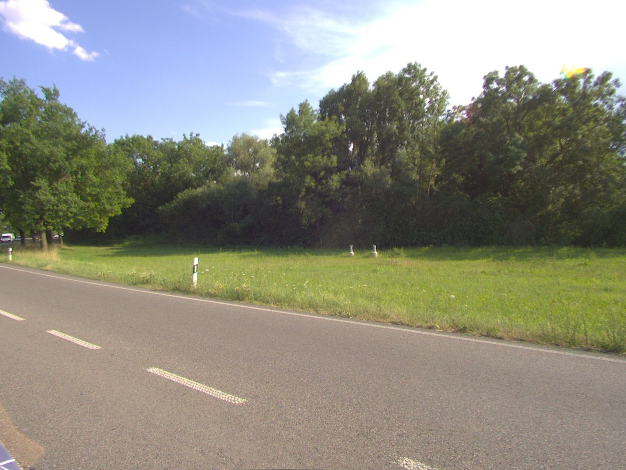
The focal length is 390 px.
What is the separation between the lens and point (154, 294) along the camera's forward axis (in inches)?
440

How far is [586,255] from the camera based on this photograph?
25875mm

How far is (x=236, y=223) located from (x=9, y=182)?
2469cm

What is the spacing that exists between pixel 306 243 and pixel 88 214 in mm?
22780

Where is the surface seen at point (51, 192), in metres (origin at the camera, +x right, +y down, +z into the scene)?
(-22.49, -3.50, 31.96)

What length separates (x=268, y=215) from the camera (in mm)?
51678

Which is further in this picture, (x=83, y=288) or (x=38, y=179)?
(x=38, y=179)

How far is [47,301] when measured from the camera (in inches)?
360

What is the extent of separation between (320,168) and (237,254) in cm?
1185

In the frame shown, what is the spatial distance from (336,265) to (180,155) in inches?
2027

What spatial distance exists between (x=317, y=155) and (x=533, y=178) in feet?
62.8

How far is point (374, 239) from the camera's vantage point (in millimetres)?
39484

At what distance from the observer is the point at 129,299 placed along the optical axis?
988cm

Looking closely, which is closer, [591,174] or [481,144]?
[481,144]

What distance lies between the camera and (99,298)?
33.2 ft

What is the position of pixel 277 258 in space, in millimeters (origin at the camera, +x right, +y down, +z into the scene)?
(-2938, 1895, 31991)

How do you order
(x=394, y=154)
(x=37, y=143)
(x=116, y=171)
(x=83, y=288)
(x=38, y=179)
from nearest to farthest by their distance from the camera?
1. (x=83, y=288)
2. (x=37, y=143)
3. (x=38, y=179)
4. (x=116, y=171)
5. (x=394, y=154)

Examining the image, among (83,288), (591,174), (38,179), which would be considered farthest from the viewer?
(591,174)

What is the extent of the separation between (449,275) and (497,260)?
949 centimetres

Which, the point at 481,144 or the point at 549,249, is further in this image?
the point at 481,144

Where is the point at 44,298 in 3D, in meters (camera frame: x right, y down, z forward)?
(-7.11, 1.63, 9.83)

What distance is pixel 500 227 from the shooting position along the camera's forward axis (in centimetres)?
3429

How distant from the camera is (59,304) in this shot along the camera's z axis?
8.82 metres
